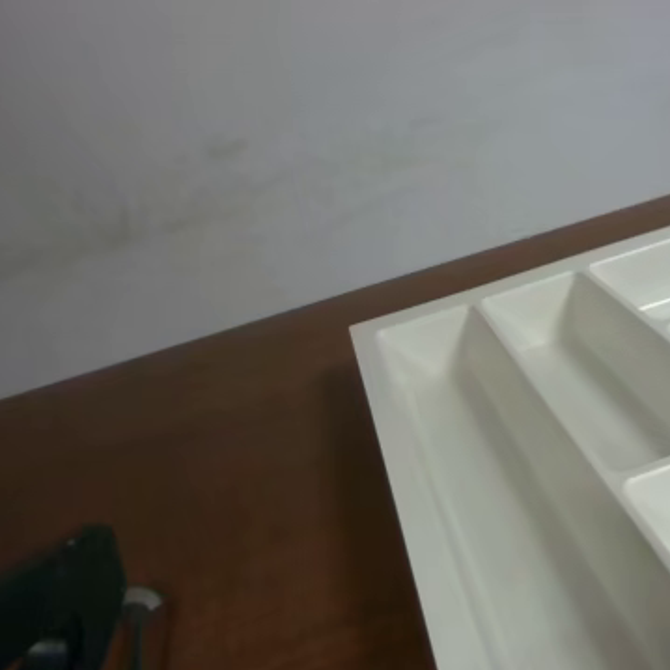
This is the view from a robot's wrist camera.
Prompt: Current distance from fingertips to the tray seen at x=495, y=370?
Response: 31.6 cm

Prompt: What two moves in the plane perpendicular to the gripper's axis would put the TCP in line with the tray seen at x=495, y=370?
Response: right by 5.5 cm, then down by 12.6 cm

